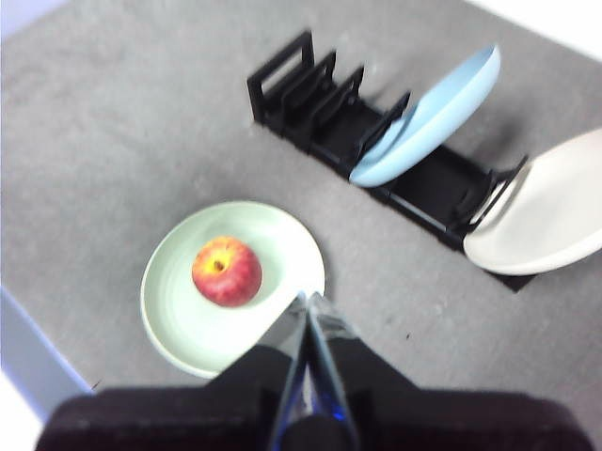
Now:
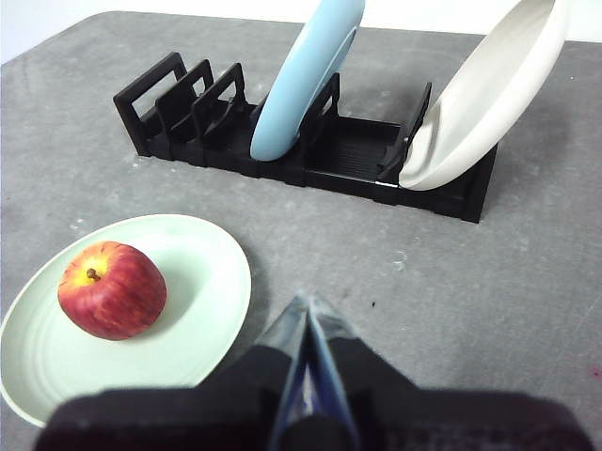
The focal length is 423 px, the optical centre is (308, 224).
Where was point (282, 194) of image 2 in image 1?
[364, 207]
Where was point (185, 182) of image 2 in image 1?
[289, 167]
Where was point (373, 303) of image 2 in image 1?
[408, 336]
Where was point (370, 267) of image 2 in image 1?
[415, 303]
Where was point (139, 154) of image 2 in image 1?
[255, 120]
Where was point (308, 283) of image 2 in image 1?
[364, 301]
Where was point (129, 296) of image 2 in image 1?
[240, 290]
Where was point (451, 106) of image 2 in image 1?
[539, 173]
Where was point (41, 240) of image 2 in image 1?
[171, 189]
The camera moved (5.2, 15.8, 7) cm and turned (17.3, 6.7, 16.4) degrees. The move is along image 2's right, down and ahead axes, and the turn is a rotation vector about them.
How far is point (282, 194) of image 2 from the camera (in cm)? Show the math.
Match in image 1: (364, 207)
Lens distortion: small
Corrected for the turn = (364, 207) rotated by (-17.3, -6.7, -16.4) degrees = (327, 327)
Parallax in y = 327 - 194 = 133 px
Pixels from centre = 327 - 224 = 103 px
Depth = (focal length * move down - pixels from centre * move ahead) / parallax = (423 * 15.8 - 103 * 7) / 133 = (6683.4 - 721) / 133 = 5962.4 / 133 = 44.8 cm
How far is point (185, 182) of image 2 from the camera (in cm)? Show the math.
Match in image 1: (289, 167)
Lens distortion: small
Corrected for the turn = (289, 167) rotated by (-17.3, -6.7, -16.4) degrees = (242, 309)
Parallax in y = 309 - 182 = 127 px
Pixels from centre = 309 - 224 = 85 px
Depth = (focal length * move down - pixels from centre * move ahead) / parallax = (423 * 15.8 - 85 * 7) / 127 = (6683.4 - 595) / 127 = 6088.4 / 127 = 47.9 cm
